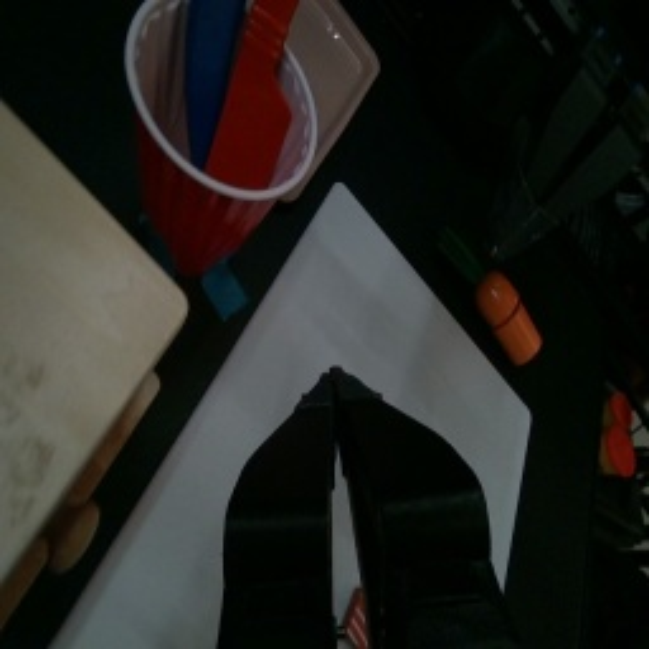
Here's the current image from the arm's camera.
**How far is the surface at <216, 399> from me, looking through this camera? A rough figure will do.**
The depth is 27 centimeters.

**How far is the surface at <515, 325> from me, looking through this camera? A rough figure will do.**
The depth is 41 centimeters.

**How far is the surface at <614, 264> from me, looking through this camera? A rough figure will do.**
The depth is 63 centimeters.

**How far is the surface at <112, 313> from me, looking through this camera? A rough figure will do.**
The depth is 15 centimeters.

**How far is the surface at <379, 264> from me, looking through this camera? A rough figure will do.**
The depth is 37 centimeters.

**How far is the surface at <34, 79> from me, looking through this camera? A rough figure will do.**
The depth is 27 centimeters.

